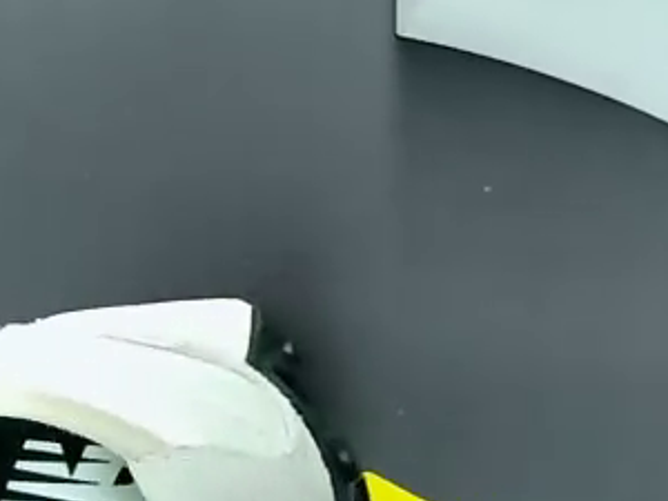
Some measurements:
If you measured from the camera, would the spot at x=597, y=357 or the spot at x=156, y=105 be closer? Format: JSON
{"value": "spot at x=156, y=105"}
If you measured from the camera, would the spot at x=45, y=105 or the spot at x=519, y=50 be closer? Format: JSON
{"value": "spot at x=45, y=105"}
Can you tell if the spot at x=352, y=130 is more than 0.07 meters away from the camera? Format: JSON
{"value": true}
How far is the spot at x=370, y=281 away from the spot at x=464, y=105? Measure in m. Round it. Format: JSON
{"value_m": 0.08}
